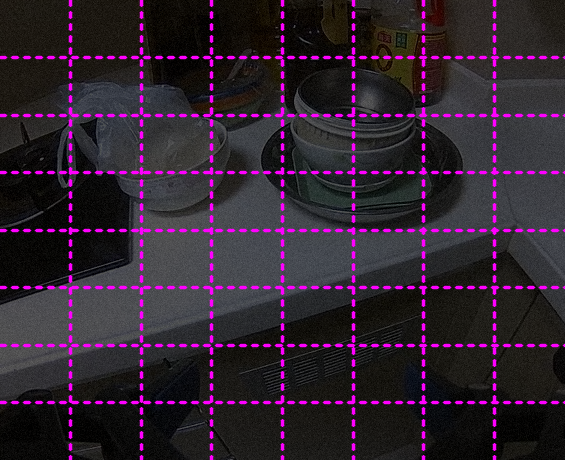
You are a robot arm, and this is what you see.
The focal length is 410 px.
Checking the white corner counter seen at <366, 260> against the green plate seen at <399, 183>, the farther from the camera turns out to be the green plate.
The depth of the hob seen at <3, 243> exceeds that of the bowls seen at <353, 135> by eight centimetres.
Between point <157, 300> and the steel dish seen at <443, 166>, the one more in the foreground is point <157, 300>.
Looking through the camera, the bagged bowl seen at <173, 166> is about thirty-seven centimetres away.
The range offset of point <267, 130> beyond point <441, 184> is sixteen centimetres.
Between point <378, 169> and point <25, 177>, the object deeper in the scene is point <25, 177>.
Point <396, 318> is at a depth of forty-five centimetres.
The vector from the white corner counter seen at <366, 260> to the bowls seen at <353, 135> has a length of eleven centimetres.
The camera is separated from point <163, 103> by thirty-nine centimetres.
